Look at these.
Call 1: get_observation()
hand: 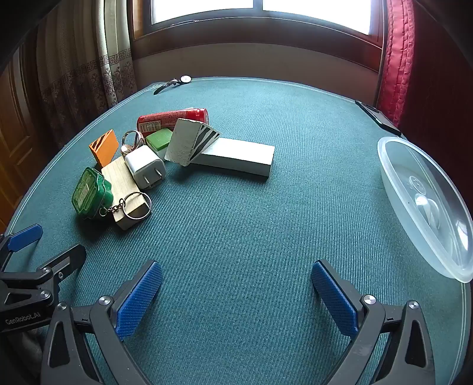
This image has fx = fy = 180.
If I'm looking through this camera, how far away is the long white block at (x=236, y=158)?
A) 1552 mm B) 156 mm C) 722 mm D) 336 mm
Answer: B
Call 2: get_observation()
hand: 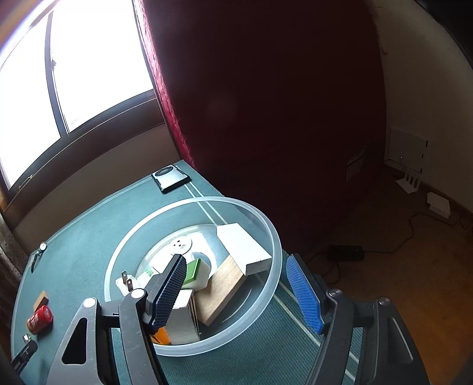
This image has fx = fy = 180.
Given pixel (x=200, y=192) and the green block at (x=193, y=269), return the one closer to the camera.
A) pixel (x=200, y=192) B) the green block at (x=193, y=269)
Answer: B
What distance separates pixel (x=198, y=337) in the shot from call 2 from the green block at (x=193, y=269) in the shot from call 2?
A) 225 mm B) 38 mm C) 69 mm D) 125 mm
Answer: C
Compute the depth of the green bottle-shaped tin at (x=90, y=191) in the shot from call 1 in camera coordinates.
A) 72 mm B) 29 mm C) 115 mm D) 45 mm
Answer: C
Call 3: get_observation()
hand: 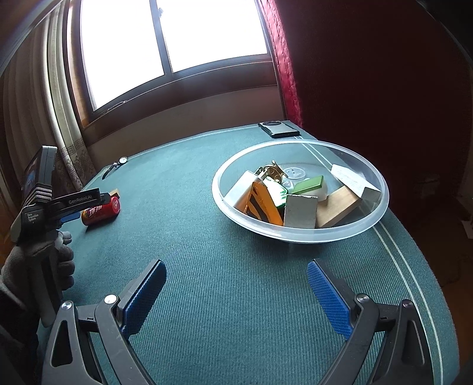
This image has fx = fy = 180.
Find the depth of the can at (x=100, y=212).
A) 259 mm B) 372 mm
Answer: A
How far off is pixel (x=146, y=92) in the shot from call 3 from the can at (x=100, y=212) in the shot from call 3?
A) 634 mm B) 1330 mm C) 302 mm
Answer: A
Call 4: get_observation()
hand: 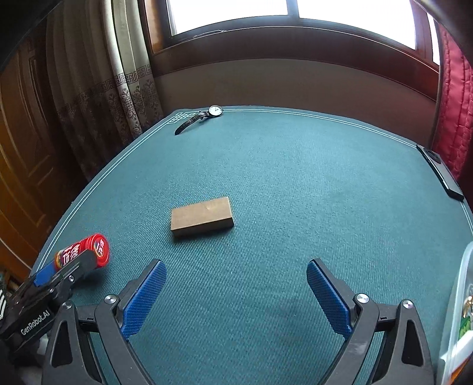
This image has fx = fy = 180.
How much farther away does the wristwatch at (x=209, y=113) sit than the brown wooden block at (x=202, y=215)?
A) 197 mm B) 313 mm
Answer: A
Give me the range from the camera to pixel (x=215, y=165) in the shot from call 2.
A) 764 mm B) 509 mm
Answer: B
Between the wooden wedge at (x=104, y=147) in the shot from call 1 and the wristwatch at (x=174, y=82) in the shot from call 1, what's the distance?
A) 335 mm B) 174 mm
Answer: A
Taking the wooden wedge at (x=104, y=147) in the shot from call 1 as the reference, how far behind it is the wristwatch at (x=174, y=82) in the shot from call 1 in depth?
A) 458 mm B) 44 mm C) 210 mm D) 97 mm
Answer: C
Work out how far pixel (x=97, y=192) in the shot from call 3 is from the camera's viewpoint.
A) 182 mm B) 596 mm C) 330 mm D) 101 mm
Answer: A
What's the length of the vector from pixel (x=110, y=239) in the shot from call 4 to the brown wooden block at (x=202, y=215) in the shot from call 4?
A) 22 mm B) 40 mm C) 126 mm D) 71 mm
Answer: C
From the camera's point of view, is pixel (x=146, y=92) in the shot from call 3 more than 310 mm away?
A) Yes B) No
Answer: A
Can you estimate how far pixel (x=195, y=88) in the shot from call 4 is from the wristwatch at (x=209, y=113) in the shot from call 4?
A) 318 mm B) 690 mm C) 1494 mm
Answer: A
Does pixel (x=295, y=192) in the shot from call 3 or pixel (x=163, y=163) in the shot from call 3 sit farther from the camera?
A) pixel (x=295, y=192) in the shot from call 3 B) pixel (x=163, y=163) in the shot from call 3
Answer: B
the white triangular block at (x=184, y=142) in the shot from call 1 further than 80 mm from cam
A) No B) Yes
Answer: B
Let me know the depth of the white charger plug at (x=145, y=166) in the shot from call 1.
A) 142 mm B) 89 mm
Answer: A
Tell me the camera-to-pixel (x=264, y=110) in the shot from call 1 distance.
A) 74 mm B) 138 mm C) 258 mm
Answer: C
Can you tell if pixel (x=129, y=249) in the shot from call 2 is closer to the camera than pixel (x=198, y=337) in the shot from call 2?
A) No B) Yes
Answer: A
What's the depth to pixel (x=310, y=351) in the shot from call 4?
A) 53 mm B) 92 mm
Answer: B
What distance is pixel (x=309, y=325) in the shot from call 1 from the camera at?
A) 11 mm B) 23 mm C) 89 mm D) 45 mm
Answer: C
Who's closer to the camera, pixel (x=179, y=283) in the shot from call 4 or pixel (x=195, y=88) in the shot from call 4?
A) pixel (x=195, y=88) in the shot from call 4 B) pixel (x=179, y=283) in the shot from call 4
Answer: B
